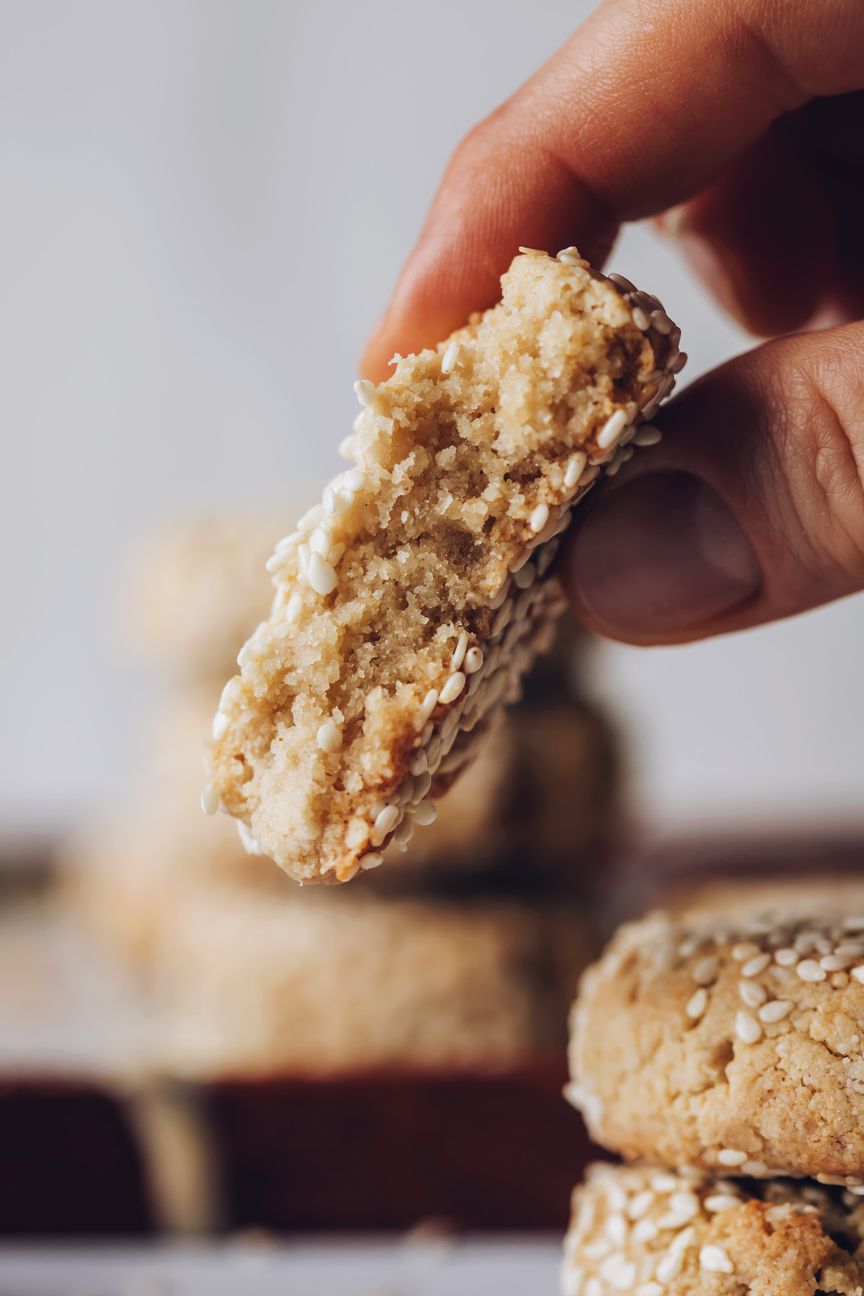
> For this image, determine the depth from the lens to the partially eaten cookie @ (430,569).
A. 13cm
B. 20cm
A
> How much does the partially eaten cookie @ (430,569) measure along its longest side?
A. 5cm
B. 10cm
A
